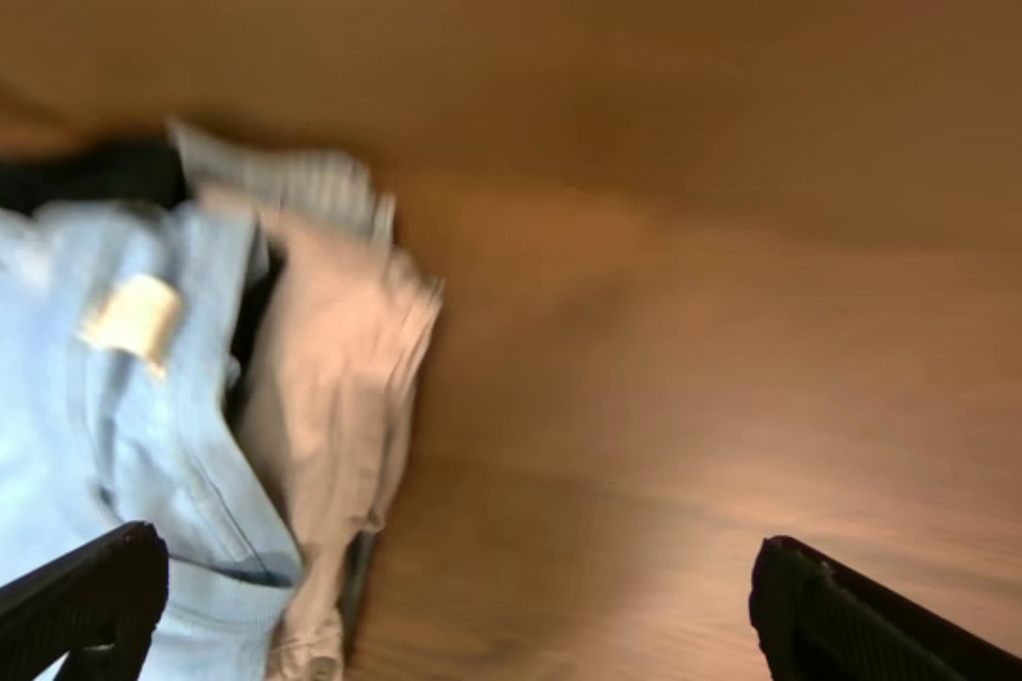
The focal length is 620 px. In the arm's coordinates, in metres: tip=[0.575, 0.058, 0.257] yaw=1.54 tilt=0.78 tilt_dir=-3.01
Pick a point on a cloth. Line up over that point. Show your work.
Cloth: at (38, 437)
Going straight down, the gripper lands at: (533, 545)
Offset right in the picture ≈ -0.166 m
Offset up in the picture ≈ 0.035 m
Picture right, in the arm's axes = (cos(yaw), sin(yaw)) = (cos(1.54), sin(1.54)) = (0.031, 1.000)
Picture up, in the arm's axes = (-sin(yaw), cos(yaw)) = (-1.000, 0.031)
Move = offset right × picture right + offset up × picture up = -0.166 × (0.031, 1.000) + 0.035 × (-1.000, 0.031) = (-0.040, -0.165) m
Goal = tip + move = (0.575, 0.058) + (-0.040, -0.165) = (0.535, -0.107) m
Distance to move = √((-0.040)² + (-0.165)²) = 0.170 m
Lined up to begin with (within 0.02 m)? 0.170 ≥ 0.02, so no
